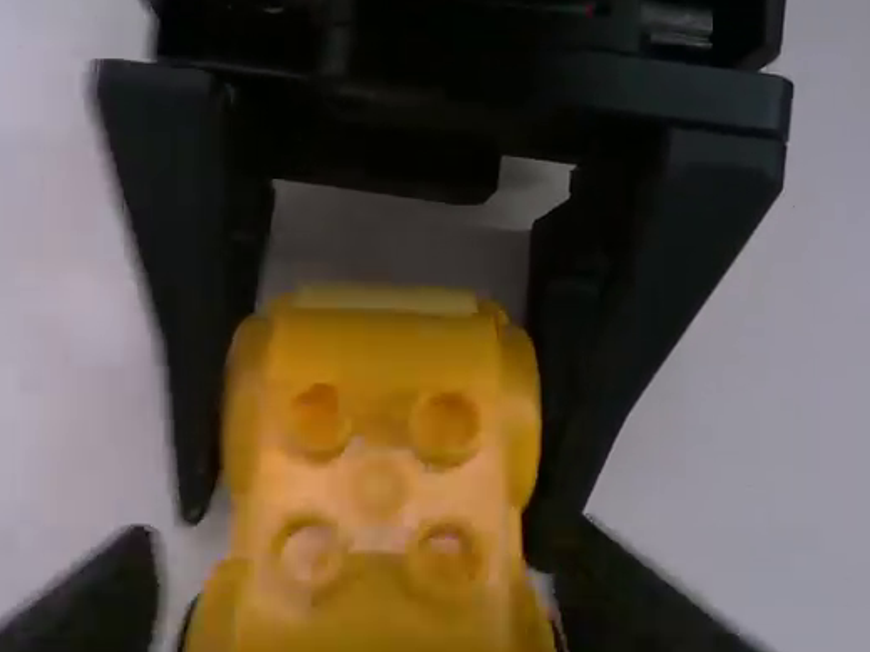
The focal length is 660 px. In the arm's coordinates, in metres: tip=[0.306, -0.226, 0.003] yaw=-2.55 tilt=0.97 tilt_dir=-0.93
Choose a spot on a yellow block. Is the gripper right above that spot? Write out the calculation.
Yellow block: at (368, 592)
Where the gripper would land: (355, 555)
Offset right in the picture ≈ 0.003 m
Offset up in the picture ≈ -0.007 m
Picture right, in the arm's axes = (cos(yaw), sin(yaw)) = (cos(-2.55), sin(-2.55)) = (-0.830, -0.558)
Picture up, in the arm's axes = (-sin(yaw), cos(yaw)) = (0.558, -0.830)
Move = offset right * picture right + offset up * picture up = 0.003 * (-0.830, -0.558) + (-0.007) * (0.558, -0.830) = (-0.006, 0.004) m
Target = tip + move = (0.306, -0.226) + (-0.006, 0.004) = (0.300, -0.222) m
Distance to move = sqrt((-0.006)^2 + 0.004^2) = 0.007 m
Lined up (within 0.02 m)? 0.007 < 0.02, so yes
